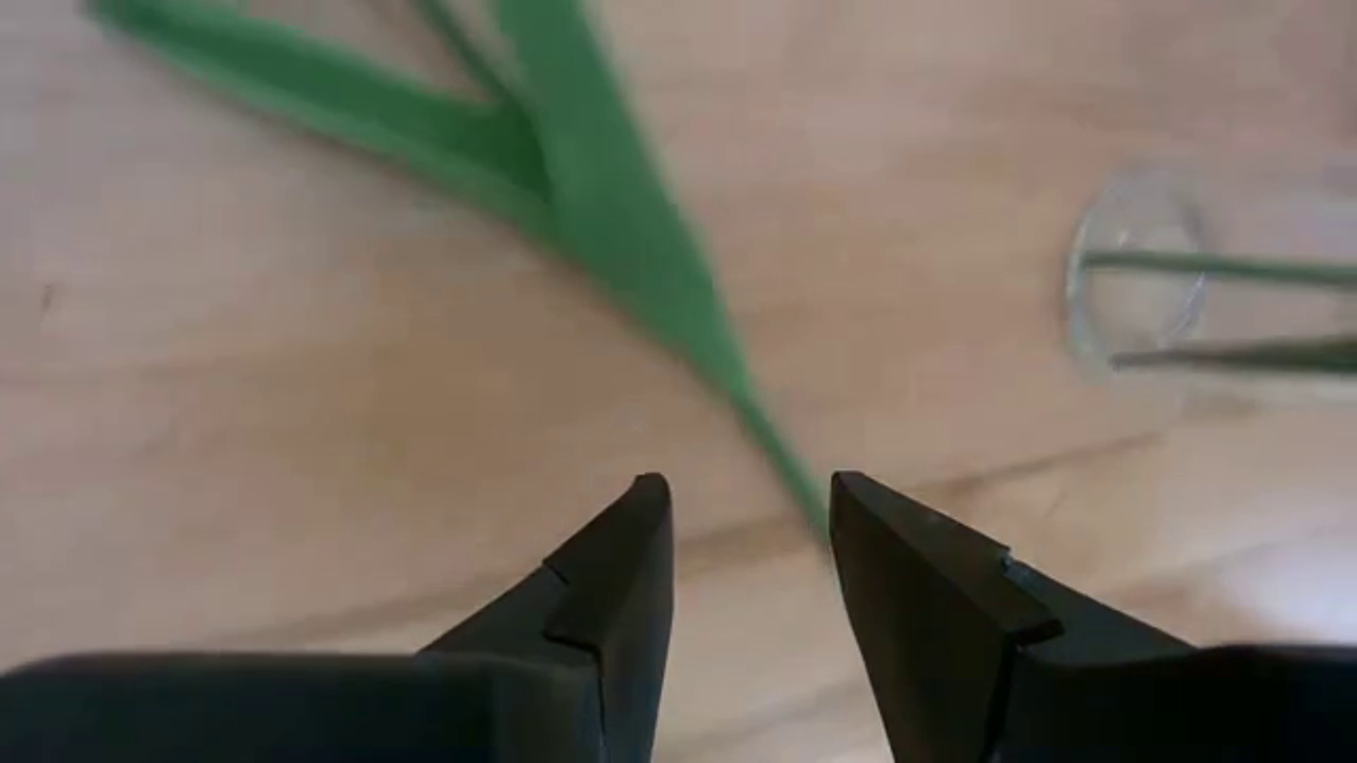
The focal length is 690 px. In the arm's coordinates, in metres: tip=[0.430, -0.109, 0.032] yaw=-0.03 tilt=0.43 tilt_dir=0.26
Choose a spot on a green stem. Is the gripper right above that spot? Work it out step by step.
Green stem: at (721, 371)
Spot straight below the gripper: (657, 441)
Error right in the image ≈ 0.015 m
Error up in the image ≈ 0.013 m
Image right, in the arm's axes = (cos(yaw), sin(yaw)) = (cos(-0.03), sin(-0.03)) = (1.000, -0.030)
Image up, in the arm's axes = (-sin(yaw), cos(yaw)) = (0.030, 1.000)
Move = error right * image right + error up * image up = 0.015 * (1.000, -0.030) + 0.013 * (0.030, 1.000) = (0.015, 0.013) m
Goal = tip + move = (0.430, -0.109) + (0.015, 0.013) = (0.445, -0.096) m
Distance to move = sqrt(0.015^2 + 0.013^2) = 0.01985 m
Lined up (within 0.02 m)? 0.01985 < 0.02, so yes
